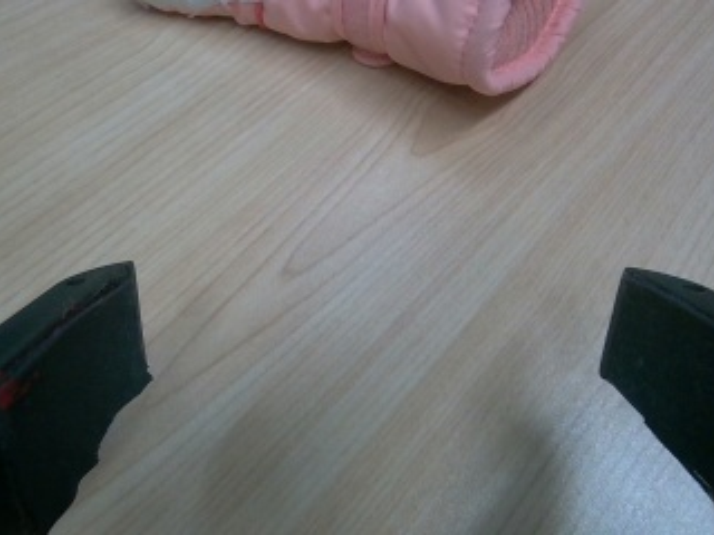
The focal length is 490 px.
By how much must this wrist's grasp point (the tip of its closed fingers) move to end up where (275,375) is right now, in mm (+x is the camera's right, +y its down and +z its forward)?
(-23, 20, 7)

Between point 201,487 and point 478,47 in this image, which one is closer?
point 201,487

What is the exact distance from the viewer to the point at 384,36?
0.166 metres

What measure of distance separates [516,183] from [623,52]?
7.9 centimetres

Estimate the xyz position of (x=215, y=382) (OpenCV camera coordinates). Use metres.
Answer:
(-0.036, 0.029, 0.121)

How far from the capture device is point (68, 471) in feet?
0.216

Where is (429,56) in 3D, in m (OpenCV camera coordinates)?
(0.023, -0.068, 0.157)

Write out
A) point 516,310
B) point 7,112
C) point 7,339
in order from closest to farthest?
point 7,339, point 516,310, point 7,112

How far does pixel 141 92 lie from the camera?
184 millimetres

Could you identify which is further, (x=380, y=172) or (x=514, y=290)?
(x=380, y=172)

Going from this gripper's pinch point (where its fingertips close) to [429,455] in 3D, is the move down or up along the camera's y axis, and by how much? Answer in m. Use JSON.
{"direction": "down", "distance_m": 0.035}

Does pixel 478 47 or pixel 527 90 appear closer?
pixel 478 47

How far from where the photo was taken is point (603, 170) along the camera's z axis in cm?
15.3

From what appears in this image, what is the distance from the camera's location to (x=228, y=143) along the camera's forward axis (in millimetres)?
167

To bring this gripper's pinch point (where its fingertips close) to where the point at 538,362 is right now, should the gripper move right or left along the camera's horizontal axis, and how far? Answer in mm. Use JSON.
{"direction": "right", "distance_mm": 42}

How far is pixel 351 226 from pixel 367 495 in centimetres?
7.4

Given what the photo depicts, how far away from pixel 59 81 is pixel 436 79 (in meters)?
0.151

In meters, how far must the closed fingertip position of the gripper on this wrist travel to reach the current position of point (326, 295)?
0.022

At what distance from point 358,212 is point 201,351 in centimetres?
6.1

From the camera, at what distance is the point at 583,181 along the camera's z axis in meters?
0.151

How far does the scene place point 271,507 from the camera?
105mm

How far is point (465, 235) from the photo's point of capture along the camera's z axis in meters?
0.142

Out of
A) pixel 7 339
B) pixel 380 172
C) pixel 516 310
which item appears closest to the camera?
pixel 7 339

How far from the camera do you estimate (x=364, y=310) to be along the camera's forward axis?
13.0 cm

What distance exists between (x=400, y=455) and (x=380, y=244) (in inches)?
2.31

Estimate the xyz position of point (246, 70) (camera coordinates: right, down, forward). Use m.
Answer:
(-0.044, -0.078, 0.188)
